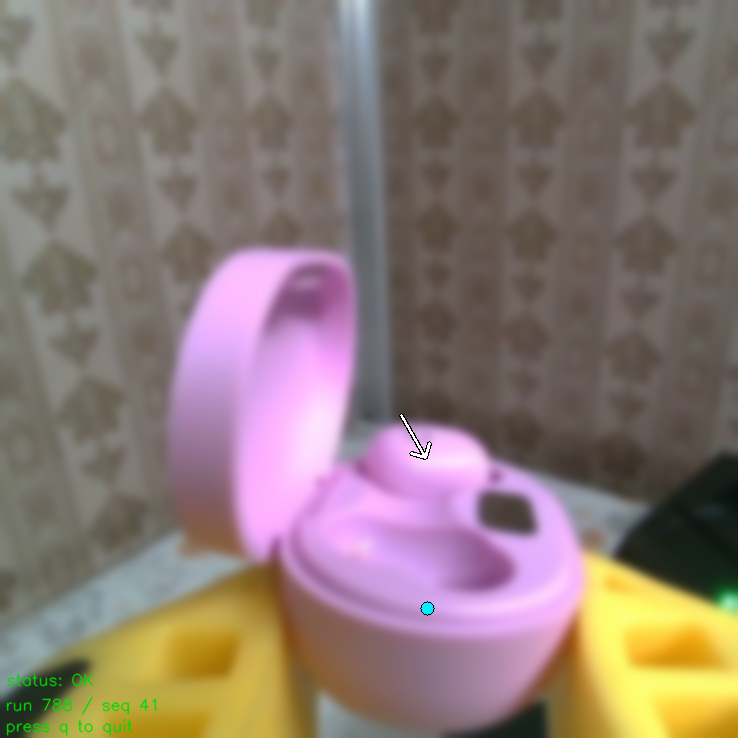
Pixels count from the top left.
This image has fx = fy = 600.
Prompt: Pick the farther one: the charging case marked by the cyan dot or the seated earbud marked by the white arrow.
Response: The seated earbud

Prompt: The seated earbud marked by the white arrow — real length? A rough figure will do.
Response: 0.02 m

